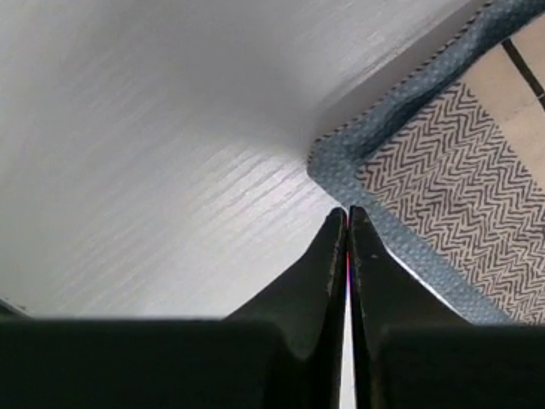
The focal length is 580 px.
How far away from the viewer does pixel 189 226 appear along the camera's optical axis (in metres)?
0.162

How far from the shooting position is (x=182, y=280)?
17.4 cm

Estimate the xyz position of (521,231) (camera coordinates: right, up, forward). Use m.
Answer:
(0.073, -0.008, 0.165)

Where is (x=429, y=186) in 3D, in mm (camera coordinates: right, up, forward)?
(42, 5, 154)

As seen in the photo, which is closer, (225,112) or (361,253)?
(361,253)

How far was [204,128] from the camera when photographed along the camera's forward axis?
14.5 cm

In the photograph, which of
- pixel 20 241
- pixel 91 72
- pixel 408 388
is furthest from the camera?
pixel 20 241

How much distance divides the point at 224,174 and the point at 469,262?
78mm

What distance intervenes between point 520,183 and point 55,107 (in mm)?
121

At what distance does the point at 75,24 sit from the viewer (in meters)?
0.129

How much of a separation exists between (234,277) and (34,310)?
0.056 metres

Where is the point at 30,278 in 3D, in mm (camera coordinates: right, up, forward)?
(-65, -20, 169)

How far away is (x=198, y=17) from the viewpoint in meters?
0.129

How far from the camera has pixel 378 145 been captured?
0.487ft

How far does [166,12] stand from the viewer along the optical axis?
0.129 meters

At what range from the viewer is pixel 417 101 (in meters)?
0.141

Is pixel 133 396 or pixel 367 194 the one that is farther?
pixel 367 194

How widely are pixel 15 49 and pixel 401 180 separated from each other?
0.096 meters

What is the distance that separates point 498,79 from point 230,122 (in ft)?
0.219

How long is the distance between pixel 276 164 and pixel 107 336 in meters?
0.117

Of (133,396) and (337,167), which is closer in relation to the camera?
(133,396)

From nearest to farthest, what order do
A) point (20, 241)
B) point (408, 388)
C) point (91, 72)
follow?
point (408, 388) < point (91, 72) < point (20, 241)

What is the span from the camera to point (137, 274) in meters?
0.171
